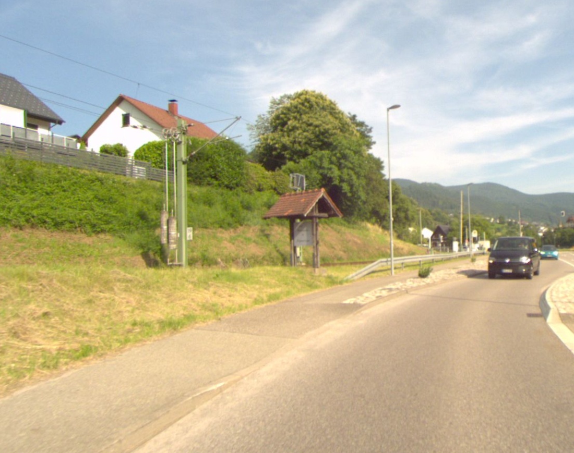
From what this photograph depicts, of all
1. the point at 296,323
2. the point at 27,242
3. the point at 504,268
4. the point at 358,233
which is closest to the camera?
the point at 296,323

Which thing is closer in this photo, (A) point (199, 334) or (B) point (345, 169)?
(A) point (199, 334)

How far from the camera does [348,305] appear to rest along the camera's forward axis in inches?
464

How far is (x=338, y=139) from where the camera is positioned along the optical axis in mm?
55953

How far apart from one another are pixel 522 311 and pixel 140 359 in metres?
8.06

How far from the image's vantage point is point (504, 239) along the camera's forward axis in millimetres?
21046

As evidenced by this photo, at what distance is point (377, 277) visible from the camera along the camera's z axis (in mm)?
20998

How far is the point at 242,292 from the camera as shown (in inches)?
507

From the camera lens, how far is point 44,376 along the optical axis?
6017 millimetres

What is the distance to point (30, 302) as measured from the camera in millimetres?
8041

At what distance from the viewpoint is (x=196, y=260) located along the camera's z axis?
29.2m

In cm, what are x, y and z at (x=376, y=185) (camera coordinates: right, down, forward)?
(1193, -527, 5968)

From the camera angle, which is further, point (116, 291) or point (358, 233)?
point (358, 233)

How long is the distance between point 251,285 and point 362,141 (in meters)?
45.3

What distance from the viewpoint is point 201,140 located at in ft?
142

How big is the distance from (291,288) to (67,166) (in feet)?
77.8

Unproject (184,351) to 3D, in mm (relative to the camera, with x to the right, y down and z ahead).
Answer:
(-1397, 1872, 7635)

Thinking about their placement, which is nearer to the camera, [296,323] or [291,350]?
[291,350]

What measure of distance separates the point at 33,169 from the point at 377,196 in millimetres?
39717

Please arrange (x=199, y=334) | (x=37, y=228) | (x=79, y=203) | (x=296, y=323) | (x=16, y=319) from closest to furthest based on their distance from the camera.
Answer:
(x=16, y=319) → (x=199, y=334) → (x=296, y=323) → (x=37, y=228) → (x=79, y=203)

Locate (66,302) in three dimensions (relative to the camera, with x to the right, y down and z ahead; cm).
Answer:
(-328, 122, 855)

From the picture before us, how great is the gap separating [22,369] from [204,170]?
35.2 metres

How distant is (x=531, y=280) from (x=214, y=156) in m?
29.3
